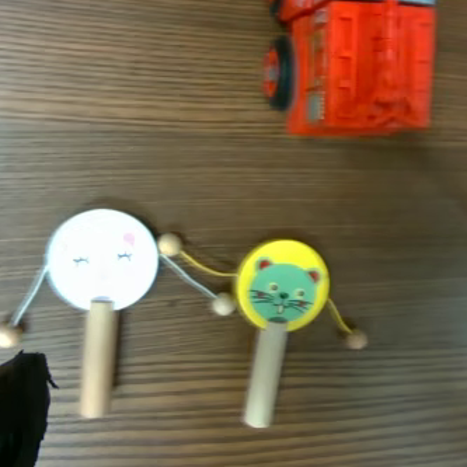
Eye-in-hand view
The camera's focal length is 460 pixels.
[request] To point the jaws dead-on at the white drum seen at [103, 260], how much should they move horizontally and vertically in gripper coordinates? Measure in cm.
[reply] 7.9 left, 4.2 down
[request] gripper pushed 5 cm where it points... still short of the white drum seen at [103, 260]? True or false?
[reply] true
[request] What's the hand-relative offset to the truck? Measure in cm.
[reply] 3.4 right, 5.4 up, 11.0 forward
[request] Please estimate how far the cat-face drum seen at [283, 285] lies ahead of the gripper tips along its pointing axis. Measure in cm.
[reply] 12.8
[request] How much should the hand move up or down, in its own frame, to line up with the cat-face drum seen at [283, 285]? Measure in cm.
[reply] 6.6 down
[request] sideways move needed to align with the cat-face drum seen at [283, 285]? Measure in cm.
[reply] 0.8 right
